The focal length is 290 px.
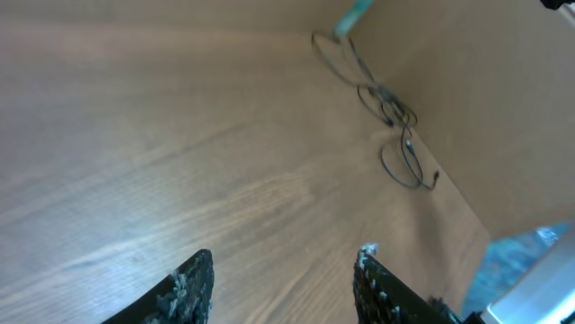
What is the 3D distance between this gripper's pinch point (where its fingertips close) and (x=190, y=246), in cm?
34.0

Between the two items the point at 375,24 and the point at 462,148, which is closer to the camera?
the point at 462,148

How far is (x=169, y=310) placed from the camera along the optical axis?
61mm

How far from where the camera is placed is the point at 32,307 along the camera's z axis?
289 mm

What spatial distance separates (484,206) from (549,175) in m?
0.18

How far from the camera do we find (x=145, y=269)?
1.166ft

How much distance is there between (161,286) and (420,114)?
0.98 meters

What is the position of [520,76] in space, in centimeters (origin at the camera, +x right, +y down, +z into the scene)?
(58.2, -21.4, 72.4)

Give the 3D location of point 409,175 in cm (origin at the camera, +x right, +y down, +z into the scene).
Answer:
(32.6, 3.6, 78.6)

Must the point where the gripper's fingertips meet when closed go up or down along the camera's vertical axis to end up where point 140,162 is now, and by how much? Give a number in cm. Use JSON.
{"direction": "up", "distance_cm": 3.4}

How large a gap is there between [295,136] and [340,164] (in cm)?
12.5

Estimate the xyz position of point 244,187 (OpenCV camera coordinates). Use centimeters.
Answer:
(-7.3, 4.2, 49.0)

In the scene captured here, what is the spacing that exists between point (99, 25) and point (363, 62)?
77.1 cm

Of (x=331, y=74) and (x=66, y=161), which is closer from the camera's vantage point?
(x=66, y=161)

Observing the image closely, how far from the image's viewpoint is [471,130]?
833 mm

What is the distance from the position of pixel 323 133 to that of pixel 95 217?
1.546ft

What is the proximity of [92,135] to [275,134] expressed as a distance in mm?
311

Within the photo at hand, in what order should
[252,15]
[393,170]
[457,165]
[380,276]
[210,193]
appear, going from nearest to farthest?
[380,276], [210,193], [252,15], [393,170], [457,165]

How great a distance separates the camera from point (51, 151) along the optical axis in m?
0.36

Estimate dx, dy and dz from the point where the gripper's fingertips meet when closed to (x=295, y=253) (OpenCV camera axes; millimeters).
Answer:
(12, 115, 384)

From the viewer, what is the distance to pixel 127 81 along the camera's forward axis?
47.1 cm

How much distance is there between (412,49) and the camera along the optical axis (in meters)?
0.88

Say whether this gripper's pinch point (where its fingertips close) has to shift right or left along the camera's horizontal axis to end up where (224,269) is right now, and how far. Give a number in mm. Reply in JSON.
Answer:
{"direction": "left", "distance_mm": 89}

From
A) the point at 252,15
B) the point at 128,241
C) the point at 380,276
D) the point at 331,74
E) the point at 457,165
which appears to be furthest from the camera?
the point at 457,165

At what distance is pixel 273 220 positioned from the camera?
488 mm

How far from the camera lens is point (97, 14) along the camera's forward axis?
1.615 feet

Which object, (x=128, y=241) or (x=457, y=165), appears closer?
(x=128, y=241)
